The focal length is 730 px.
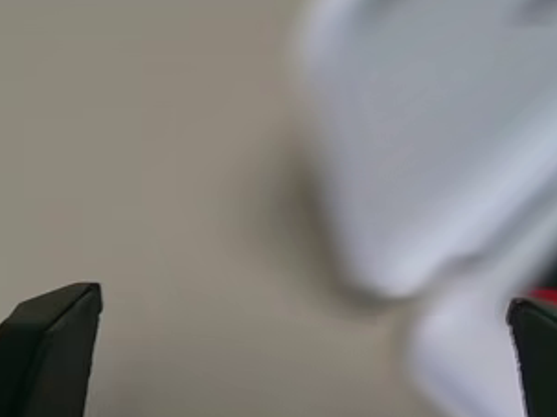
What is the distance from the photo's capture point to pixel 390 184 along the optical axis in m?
0.170

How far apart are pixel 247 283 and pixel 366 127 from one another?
6.3 centimetres

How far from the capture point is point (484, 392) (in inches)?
7.10

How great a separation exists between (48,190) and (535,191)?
14.1cm

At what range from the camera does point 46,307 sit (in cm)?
10.5

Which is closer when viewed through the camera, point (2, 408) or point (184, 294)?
point (2, 408)

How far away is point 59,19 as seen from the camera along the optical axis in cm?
25.6

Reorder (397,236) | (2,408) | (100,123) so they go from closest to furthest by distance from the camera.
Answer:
1. (2,408)
2. (397,236)
3. (100,123)

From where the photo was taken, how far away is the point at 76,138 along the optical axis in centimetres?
22.8

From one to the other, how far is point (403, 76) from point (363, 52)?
0.014 meters

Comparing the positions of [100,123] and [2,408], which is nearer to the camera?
[2,408]

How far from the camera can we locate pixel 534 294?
195 millimetres

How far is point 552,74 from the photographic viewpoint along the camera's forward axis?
0.631 feet

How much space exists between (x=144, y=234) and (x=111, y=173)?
0.025 meters

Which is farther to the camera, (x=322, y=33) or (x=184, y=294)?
(x=184, y=294)

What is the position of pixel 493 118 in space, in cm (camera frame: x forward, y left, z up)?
(18.3, -5.3, 2.2)

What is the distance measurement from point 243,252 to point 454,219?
5.8 cm

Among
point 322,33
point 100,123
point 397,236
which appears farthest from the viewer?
point 100,123

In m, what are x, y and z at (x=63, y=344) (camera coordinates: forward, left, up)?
(0.100, 0.030, -0.019)

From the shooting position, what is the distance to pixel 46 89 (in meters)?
0.239

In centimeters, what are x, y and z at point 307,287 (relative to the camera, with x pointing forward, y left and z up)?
(19.8, -0.8, -2.2)

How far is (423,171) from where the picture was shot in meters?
0.173
